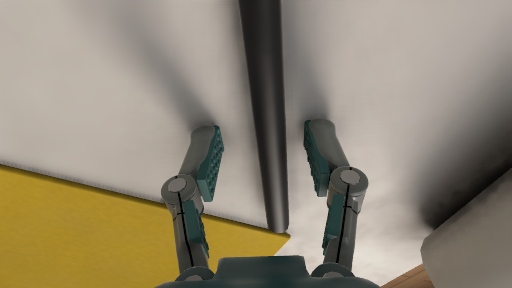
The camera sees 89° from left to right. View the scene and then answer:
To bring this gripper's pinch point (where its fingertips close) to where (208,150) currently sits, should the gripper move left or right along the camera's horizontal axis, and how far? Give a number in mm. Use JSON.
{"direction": "left", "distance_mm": 23}

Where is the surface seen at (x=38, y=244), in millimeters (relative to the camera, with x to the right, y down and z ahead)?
(-159, 74, 190)

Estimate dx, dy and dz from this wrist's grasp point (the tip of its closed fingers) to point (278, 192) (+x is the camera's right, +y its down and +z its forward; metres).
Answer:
(0.009, 0.024, 0.014)

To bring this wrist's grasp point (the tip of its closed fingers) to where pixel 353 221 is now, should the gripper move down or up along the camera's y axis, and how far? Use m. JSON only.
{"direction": "down", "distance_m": 0.023}

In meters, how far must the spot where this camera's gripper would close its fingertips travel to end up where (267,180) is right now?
0.020

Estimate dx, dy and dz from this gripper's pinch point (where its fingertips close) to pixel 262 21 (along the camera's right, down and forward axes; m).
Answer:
(-0.001, -0.040, -0.039)

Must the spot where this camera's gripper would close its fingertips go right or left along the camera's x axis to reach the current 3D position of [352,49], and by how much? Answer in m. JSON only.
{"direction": "right", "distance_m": 0.034}

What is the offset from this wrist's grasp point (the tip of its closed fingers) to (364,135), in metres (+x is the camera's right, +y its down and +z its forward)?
(0.050, -0.006, 0.007)

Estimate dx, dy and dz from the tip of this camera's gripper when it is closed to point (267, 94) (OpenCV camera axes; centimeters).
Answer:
(0.1, -2.0, -2.2)

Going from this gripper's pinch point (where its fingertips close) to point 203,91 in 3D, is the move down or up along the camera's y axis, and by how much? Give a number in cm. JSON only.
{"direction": "up", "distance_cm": 2.4}

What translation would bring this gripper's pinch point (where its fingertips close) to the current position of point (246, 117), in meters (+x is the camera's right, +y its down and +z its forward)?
(-0.007, -0.014, 0.001)

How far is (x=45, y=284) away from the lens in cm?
23.7

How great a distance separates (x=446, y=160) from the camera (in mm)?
137

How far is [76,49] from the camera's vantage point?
10.1cm

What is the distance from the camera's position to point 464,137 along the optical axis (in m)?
0.127

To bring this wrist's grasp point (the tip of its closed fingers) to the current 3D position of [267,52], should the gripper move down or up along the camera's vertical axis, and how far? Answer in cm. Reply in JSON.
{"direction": "up", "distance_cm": 3.2}

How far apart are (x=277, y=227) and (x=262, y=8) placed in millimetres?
120

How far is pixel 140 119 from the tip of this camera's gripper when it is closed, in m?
0.059
